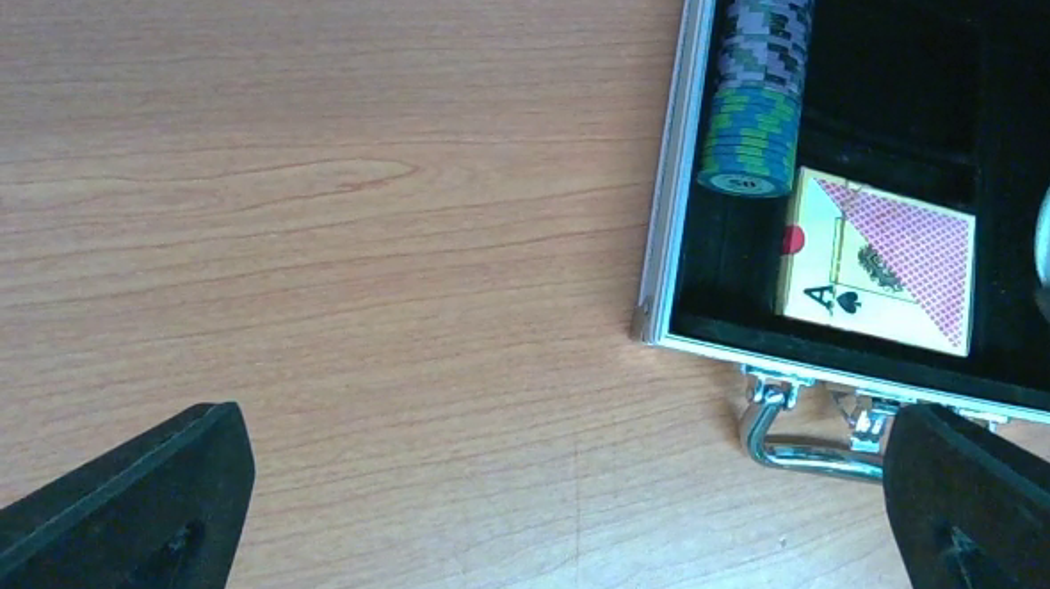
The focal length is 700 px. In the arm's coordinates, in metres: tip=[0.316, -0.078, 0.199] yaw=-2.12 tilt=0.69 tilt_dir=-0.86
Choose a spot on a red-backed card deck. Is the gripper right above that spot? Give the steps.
Red-backed card deck: at (876, 262)
Where the gripper would land: (448, 383)
Gap right in the image ≈ 0.177 m
Gap up in the image ≈ 0.050 m
Image right, in the arm's axes = (cos(yaw), sin(yaw)) = (cos(-2.12), sin(-2.12)) = (-0.522, -0.853)
Image up, in the arm's axes = (-sin(yaw), cos(yaw)) = (0.853, -0.522)
Move = gap right * image right + gap up * image up = 0.177 * (-0.522, -0.853) + 0.050 * (0.853, -0.522) = (-0.050, -0.177) m
New position = tip + move = (0.316, -0.078) + (-0.050, -0.177) = (0.266, -0.255) m
Length of the move = sqrt((-0.050)^2 + (-0.177)^2) = 0.184 m
Lined up (within 0.02 m)? 0.184 >= 0.02, so no
